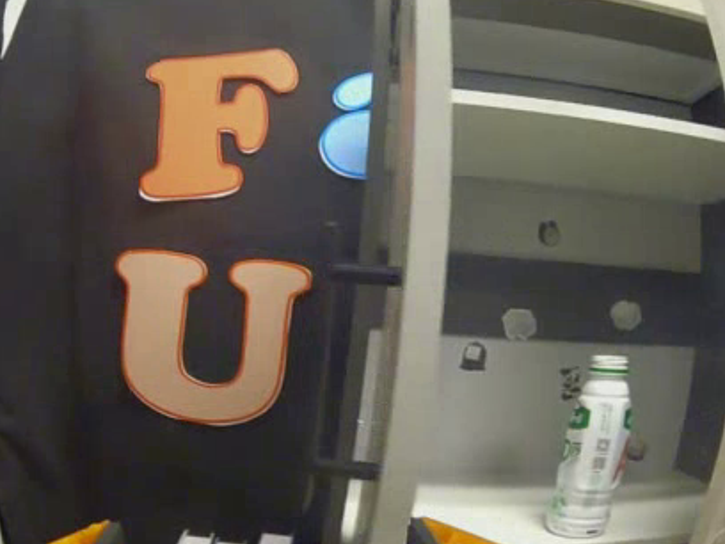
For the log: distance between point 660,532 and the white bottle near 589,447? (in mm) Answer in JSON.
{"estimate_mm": 159}
